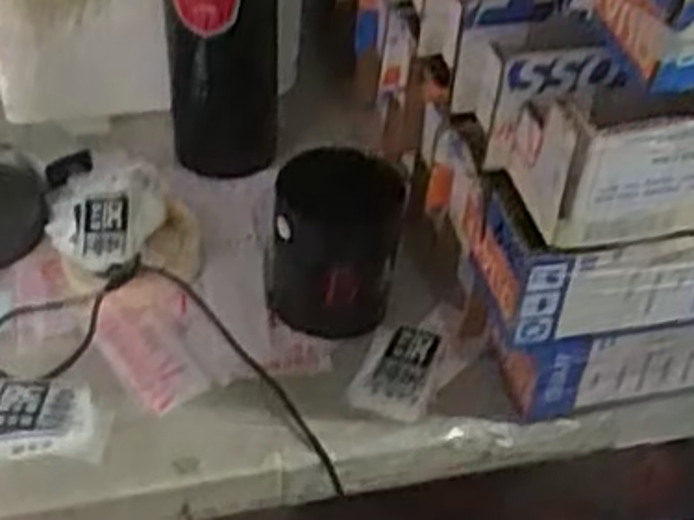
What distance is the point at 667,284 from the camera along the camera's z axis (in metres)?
0.637

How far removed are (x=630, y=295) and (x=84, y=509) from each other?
0.332 metres

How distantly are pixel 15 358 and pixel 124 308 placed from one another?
7.7 cm

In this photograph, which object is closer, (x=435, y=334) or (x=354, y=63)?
(x=435, y=334)

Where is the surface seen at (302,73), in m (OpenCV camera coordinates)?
(-0.038, -0.158, 0.982)

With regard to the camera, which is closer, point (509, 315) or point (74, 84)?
point (509, 315)

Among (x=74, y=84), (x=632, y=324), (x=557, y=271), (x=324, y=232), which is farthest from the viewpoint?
(x=74, y=84)

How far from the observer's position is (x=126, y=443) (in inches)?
27.32

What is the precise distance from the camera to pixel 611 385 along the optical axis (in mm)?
705

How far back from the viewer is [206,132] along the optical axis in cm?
93.3

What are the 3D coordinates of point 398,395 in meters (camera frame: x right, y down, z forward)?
(0.032, 0.084, 0.724)

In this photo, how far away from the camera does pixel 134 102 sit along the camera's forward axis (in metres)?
0.918

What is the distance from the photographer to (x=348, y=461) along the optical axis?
70.8cm

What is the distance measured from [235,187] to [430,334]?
0.701 ft

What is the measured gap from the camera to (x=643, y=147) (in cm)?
54.2

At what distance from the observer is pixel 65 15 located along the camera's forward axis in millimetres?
855

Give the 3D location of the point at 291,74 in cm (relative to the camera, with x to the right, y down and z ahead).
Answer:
(-4.9, -16.2, 101.6)

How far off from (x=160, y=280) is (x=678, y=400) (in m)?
0.345

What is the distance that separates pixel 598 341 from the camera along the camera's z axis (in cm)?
66.6

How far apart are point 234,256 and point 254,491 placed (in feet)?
0.731

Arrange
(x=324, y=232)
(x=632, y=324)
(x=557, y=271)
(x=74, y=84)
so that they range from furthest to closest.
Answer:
(x=74, y=84) → (x=324, y=232) → (x=632, y=324) → (x=557, y=271)

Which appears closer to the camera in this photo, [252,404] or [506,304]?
[506,304]

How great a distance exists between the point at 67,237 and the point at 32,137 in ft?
0.525
